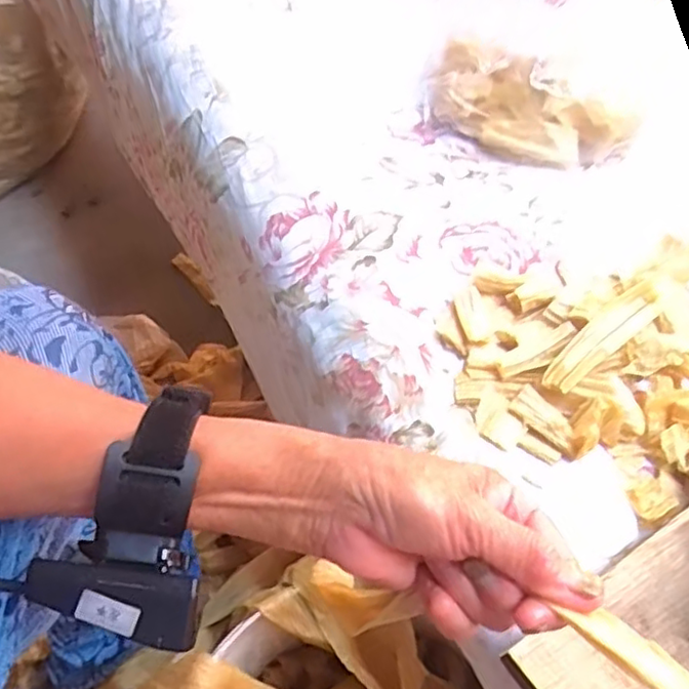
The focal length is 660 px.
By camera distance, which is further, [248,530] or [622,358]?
[622,358]

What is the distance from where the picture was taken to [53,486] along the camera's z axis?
25.8 cm

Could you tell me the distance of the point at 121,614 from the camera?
0.266 m

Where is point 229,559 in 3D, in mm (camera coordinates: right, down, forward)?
(-109, 203, 625)

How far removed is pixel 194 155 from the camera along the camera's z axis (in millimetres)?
561

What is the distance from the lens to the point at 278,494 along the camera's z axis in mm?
268

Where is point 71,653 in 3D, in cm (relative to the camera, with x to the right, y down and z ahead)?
(-21.8, 24.7, 53.0)

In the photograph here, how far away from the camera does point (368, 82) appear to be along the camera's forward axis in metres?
0.569

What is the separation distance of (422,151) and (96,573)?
389 millimetres

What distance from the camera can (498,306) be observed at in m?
0.433

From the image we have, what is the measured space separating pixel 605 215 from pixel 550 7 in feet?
0.632

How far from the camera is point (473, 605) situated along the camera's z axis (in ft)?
0.877

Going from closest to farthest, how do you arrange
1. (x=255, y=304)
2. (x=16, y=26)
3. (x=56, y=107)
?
(x=255, y=304) → (x=16, y=26) → (x=56, y=107)

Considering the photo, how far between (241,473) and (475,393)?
0.177 meters

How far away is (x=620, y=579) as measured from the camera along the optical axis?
0.331 meters

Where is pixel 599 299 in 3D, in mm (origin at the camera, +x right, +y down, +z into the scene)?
(158, -28, 411)

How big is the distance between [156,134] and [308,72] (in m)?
0.157

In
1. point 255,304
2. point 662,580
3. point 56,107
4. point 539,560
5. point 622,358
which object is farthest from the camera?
point 56,107

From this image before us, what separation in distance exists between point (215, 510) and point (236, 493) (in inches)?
0.48

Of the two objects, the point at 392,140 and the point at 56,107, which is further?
the point at 56,107

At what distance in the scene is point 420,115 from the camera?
542mm

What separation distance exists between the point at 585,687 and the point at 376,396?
0.610 feet
